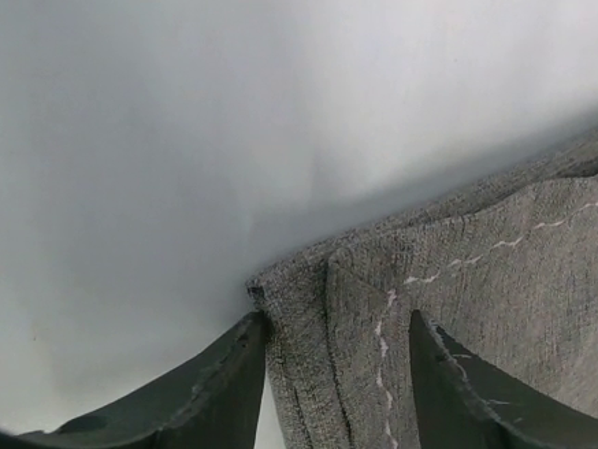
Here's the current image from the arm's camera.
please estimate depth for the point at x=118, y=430 Around 7.0cm.
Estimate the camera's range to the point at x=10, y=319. Maybe 11.8cm.
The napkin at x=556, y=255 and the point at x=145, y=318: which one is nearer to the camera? The closer one is the point at x=145, y=318.
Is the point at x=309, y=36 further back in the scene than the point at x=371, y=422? no
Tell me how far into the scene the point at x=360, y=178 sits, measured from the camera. The camera is 15.0cm from the point at x=360, y=178.
